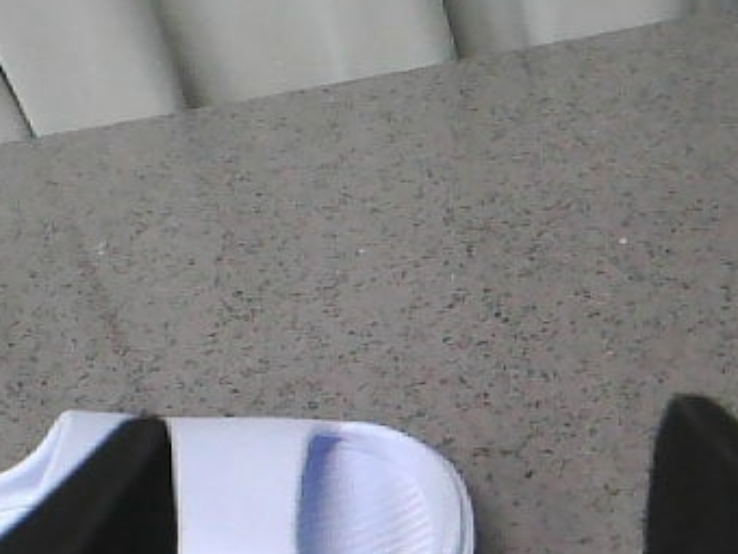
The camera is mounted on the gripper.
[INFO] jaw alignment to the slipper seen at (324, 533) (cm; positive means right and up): -2.6, -13.9
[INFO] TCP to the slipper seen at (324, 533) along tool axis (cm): 16.9
